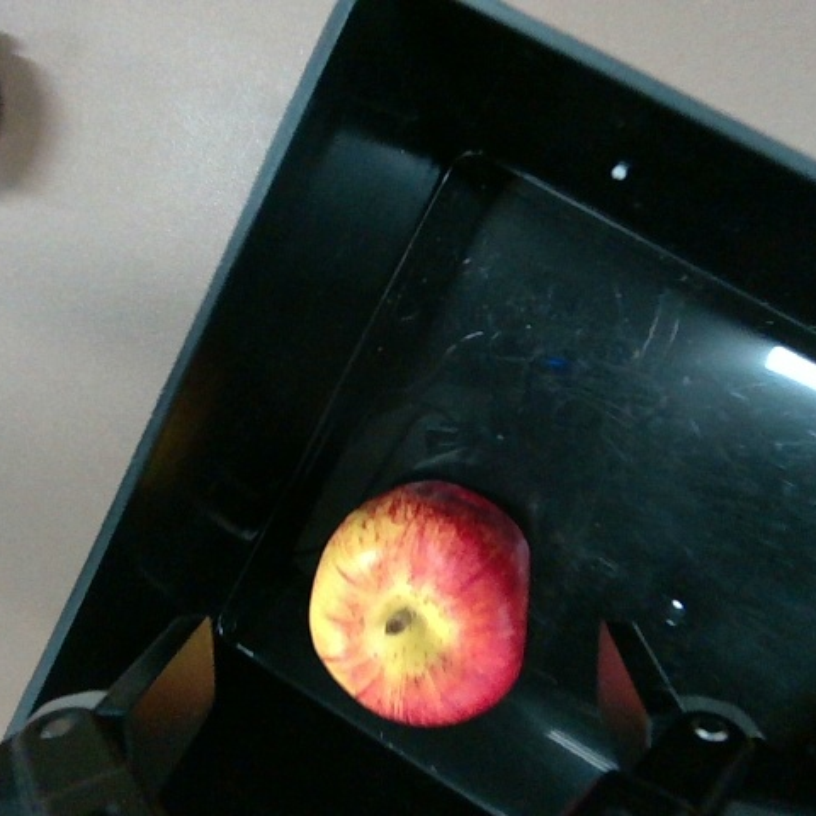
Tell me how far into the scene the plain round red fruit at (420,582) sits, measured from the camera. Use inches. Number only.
7.4

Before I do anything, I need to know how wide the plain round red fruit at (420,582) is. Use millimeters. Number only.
64

